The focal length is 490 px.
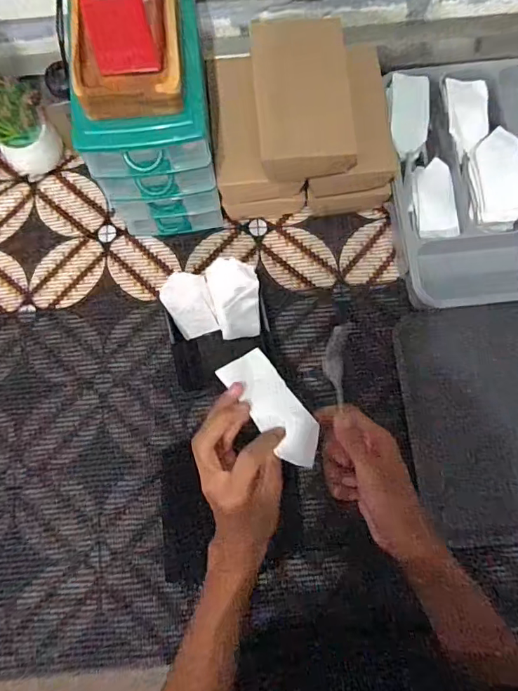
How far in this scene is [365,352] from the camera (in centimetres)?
63.1

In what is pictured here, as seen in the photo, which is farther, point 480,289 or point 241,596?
point 480,289

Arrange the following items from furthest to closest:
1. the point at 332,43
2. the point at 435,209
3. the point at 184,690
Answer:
the point at 435,209, the point at 332,43, the point at 184,690

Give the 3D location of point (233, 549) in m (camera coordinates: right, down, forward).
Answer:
(-0.023, 0.180, 0.431)

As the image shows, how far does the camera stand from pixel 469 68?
2.292ft

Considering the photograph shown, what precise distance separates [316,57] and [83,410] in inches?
20.46

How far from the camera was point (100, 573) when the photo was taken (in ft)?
1.891

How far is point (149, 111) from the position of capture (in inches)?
18.39

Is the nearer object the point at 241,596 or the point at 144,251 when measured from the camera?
the point at 241,596

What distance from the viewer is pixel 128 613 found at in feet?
1.847

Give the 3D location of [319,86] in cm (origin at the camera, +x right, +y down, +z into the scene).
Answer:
(7.4, -31.8, 59.7)

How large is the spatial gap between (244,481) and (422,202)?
0.459 metres

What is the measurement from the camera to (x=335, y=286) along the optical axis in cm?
65.7

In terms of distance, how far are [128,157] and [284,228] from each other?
0.247 m

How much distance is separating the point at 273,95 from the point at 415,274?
27.6cm

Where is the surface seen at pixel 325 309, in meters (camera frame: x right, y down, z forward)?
(0.088, -0.048, 0.650)

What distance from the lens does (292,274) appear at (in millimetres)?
665

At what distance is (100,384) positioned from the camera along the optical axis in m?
0.631

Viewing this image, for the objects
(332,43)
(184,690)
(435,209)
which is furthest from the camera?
(435,209)

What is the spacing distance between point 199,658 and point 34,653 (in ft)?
0.840

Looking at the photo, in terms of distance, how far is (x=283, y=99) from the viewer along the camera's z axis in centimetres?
58.8

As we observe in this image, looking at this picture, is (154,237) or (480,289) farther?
(154,237)

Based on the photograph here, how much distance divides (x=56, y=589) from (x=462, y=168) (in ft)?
2.399
